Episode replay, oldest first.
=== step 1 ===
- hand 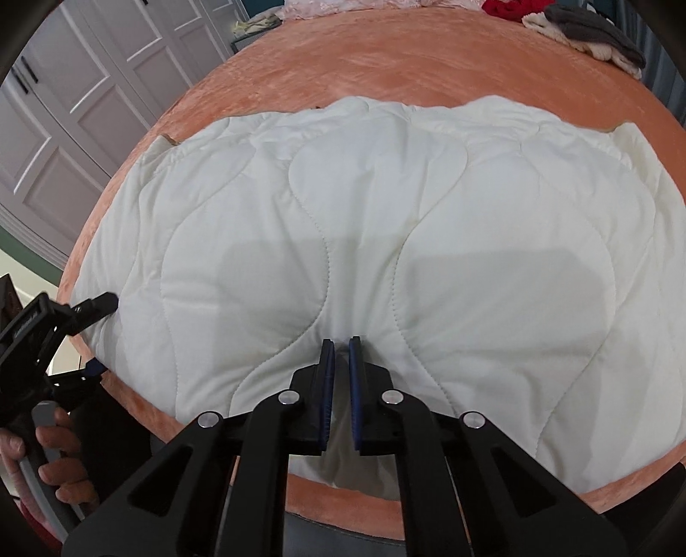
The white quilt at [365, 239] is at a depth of 123 mm.
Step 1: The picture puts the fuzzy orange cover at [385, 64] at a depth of 310 mm.
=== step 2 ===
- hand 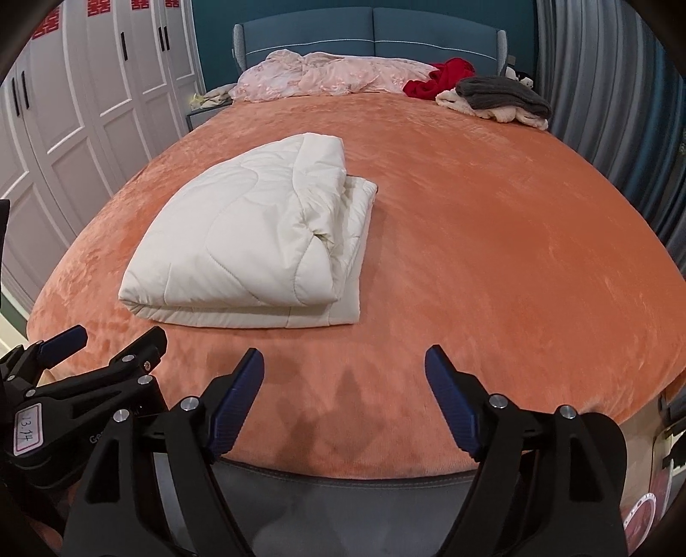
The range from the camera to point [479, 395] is 80 mm.
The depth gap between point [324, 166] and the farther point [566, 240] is 54 mm.
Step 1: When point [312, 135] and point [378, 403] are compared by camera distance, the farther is point [312, 135].
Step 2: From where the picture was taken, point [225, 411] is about 76 mm away.
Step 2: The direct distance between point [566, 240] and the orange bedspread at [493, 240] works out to 173 mm.
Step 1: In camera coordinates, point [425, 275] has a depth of 113 mm.
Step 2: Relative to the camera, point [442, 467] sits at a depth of 173 mm.
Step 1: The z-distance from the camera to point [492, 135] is 131 mm.
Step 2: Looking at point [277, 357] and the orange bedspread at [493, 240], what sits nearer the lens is point [277, 357].
